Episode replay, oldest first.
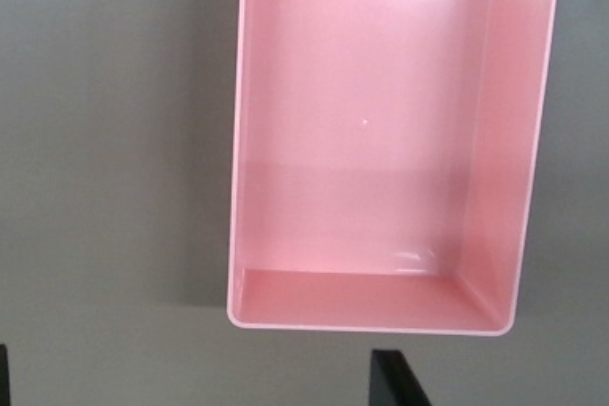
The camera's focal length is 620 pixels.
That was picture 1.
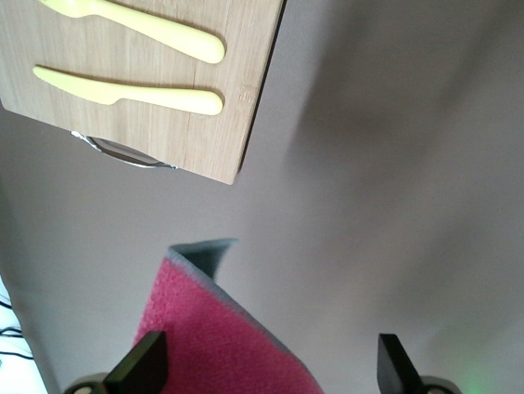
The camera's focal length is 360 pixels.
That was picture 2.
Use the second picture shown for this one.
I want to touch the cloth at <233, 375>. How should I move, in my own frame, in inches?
left 0.6 inches, down 0.1 inches, back 0.9 inches

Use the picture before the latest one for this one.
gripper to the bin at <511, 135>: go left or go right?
right

